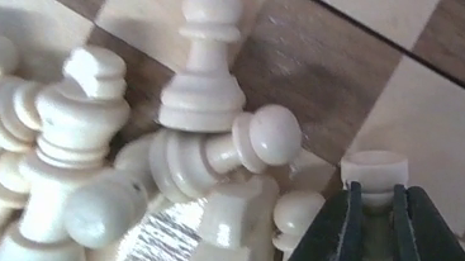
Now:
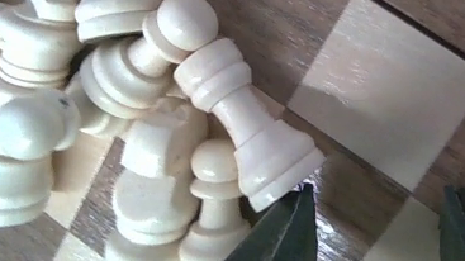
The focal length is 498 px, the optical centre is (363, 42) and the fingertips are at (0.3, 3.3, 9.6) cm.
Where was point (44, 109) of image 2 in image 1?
[120, 196]
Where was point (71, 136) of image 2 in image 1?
[140, 218]
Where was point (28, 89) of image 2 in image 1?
[75, 171]
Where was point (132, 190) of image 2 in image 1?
out of view
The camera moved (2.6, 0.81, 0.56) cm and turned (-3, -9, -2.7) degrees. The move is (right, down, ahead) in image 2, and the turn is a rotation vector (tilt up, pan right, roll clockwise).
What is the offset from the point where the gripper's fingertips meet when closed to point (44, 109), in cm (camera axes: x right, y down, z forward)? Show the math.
In image 1: (120, 196)
Lens distortion: small
With the camera's turn undone = (120, 196) rotated by (3, 9, 2.7) degrees = (207, 151)
Disparity in x = 207 - 44 = 163 px
Pixels from centre = 207 - 363 = -156 px
Depth = (focal length · move right - pixels from centre · move ahead) / disparity = (498 · 2.6 - (-156) · 0.56) / 163 = (1294.8 - (-87.36)) / 163 = 1382.16 / 163 = 8.5 cm
Right of the camera = (x - centre x) · depth / focal length = (44 - 363) · 8.5 / 498 = -5.4 cm
Down from the camera = (y - centre y) · depth / focal length = (109 - 42) · 8.5 / 498 = 1.1 cm
From the fingertips = (right, down, depth) - fingertips = (-5.4, 1.1, 8.5) - (0.3, 3.3, 9.6) = (-5.7, -2.2, -1.1) cm
Is that point where the fingertips would close? no
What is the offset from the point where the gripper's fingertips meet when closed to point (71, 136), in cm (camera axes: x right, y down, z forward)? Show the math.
In image 1: (140, 218)
Lens distortion: small
With the camera's turn undone = (140, 218) rotated by (3, 9, 2.7) degrees = (224, 172)
Disparity in x = 224 - 71 = 153 px
Pixels from centre = 224 - 363 = -139 px
Depth = (focal length · move right - pixels from centre · move ahead) / disparity = (498 · 2.6 - (-139) · 0.56) / 153 = (1294.8 - (-77.84)) / 153 = 1372.64 / 153 = 9.0 cm
Right of the camera = (x - centre x) · depth / focal length = (71 - 363) · 9.0 / 498 = -5.3 cm
Down from the camera = (y - centre y) · depth / focal length = (136 - 42) · 9.0 / 498 = 1.7 cm
From the fingertips = (right, down, depth) - fingertips = (-5.3, 1.7, 9.0) - (0.3, 3.3, 9.6) = (-5.6, -1.6, -0.6) cm
Is that point where the fingertips would close? no
